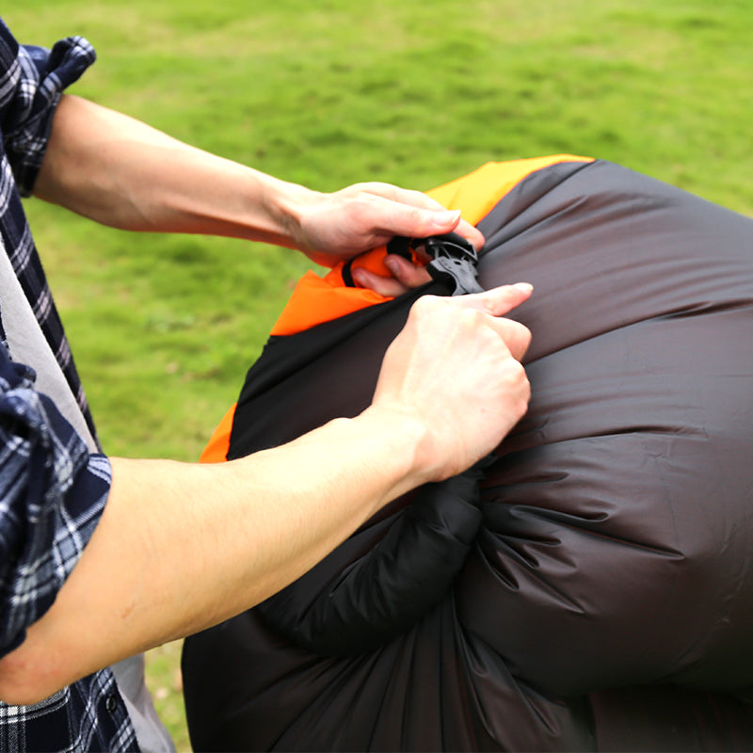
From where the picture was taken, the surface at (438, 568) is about 606 millimeters away.
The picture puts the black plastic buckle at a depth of 677 millimeters.
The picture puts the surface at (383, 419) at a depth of 566 millimeters.
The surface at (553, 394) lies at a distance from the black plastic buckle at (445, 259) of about 100 millimeters.
